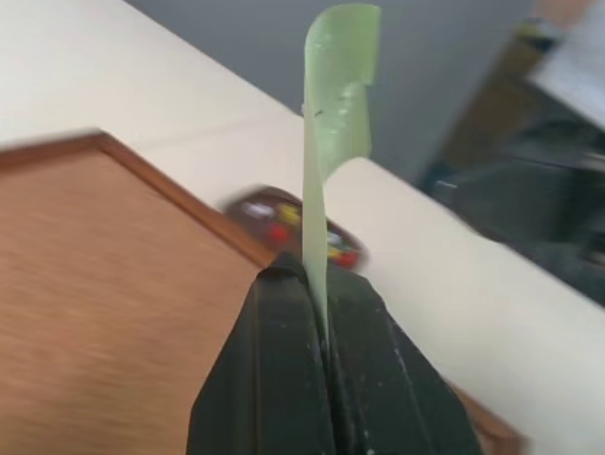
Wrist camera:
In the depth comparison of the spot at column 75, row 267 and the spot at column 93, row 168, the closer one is the spot at column 75, row 267.
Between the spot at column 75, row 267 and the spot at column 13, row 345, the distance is five centimetres.
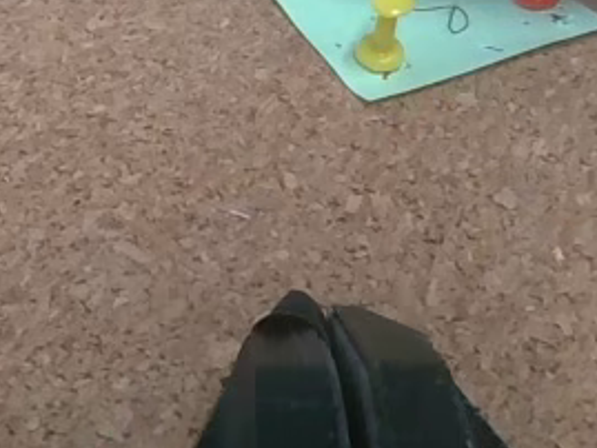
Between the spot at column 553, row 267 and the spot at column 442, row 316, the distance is two centimetres.
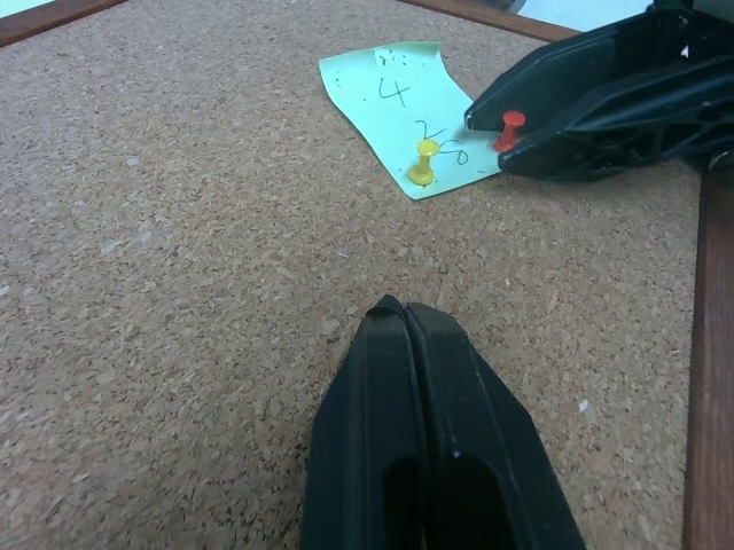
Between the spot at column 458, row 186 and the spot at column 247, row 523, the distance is eleven centimetres.
